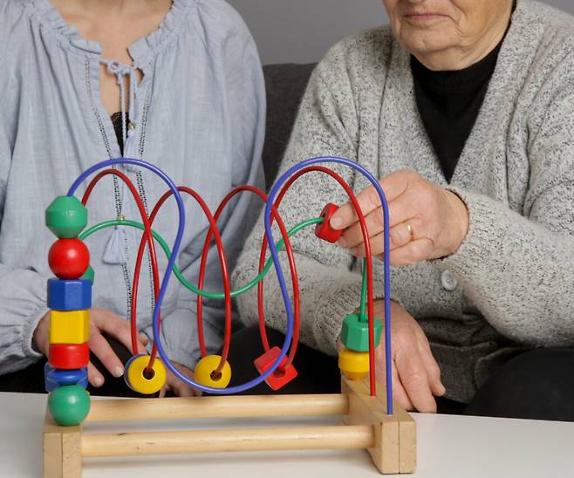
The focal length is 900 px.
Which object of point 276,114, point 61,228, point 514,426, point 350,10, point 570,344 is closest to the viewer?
point 61,228

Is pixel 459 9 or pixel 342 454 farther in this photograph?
pixel 459 9

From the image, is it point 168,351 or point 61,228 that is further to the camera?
point 168,351

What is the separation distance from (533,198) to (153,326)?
0.65 m

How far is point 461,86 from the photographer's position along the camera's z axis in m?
1.36

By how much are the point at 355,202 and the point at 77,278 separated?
0.26m

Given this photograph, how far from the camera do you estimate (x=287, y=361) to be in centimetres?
90

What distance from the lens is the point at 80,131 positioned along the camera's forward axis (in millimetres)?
1424

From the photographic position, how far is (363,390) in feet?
3.04

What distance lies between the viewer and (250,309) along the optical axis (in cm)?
137

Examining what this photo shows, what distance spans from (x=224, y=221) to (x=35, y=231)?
0.33 meters

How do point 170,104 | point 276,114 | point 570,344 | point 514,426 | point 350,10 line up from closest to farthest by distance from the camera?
point 514,426 → point 570,344 → point 170,104 → point 276,114 → point 350,10

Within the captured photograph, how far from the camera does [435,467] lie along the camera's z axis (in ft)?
2.76

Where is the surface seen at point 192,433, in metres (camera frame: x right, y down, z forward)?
(-0.09, 0.18, 0.83)

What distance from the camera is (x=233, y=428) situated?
0.91 m

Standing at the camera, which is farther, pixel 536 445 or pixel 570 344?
pixel 570 344

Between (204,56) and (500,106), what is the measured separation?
0.51 meters

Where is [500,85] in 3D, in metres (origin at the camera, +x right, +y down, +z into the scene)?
(0.31, -0.23, 1.33)

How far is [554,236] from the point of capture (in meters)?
1.16

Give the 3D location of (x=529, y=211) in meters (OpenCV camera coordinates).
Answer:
(0.34, -0.04, 1.27)

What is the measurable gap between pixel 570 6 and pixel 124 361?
60.6 inches

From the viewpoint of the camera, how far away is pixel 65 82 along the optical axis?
1.43 m

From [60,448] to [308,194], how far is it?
657 mm
